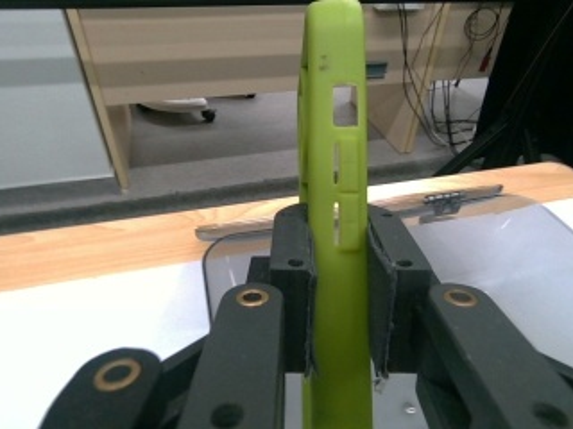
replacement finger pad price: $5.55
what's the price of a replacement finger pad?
$5.55
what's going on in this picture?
a dark two-fingered gripper is holding a lime-green phone case upright over a table, with desks and cables in the background.
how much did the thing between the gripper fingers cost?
can't tell from the photo
At what distance from the camera does the surface at [94, 220] appear? I need it in centimeters. No need to be exact. Answer in JSON.
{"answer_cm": 134}
Distance of the surface at [194, 220] from the lens? I need it in centimeters. No need to be exact. Answer in JSON.
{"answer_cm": 42}
Estimate how far from the lens the lime-green phone case @ [335, 222] is. I need it in centimeters. No need to be exact. Answer in JSON.
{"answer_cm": 10}
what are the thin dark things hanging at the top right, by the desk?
cables
